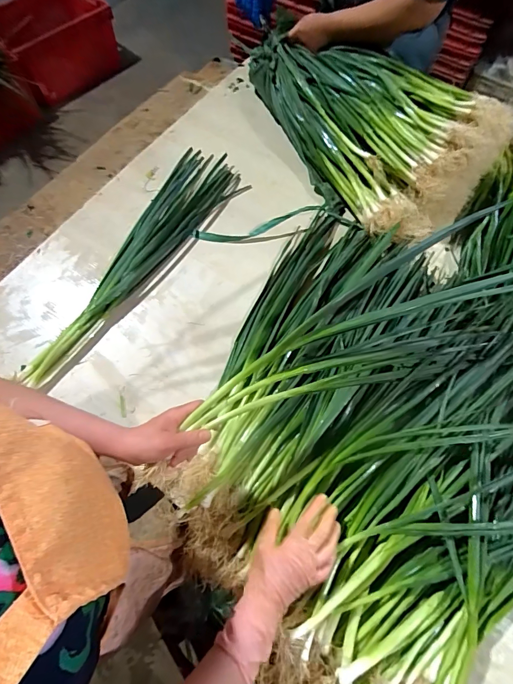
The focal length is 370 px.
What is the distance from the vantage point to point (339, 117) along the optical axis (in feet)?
2.829

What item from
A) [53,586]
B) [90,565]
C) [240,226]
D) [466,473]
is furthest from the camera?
[240,226]

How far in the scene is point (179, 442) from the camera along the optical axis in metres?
0.457

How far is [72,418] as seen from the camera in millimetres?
448

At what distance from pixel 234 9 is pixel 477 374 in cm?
221.8

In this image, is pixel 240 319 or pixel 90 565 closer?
pixel 90 565

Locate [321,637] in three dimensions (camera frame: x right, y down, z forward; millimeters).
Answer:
(91, 415, 514)

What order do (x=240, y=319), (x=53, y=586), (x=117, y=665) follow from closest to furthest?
(x=53, y=586), (x=240, y=319), (x=117, y=665)

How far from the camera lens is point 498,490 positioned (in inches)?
22.43

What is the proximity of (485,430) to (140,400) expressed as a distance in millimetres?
596

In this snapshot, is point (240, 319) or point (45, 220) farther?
point (45, 220)

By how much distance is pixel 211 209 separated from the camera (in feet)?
2.895

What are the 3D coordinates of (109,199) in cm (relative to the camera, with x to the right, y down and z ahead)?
(-36.7, -35.6, 91.1)

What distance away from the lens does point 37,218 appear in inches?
34.96

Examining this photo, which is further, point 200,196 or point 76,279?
point 200,196

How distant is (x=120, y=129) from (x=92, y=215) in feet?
1.043

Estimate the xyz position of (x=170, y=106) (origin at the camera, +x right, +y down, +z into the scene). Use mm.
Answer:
(-254, -691, 1074)

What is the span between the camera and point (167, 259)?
82.0cm

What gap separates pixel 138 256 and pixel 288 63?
631mm

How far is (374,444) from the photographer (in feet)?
1.879

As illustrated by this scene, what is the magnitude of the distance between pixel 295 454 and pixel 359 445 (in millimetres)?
106

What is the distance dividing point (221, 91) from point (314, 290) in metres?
0.766

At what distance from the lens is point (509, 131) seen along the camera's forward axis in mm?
866
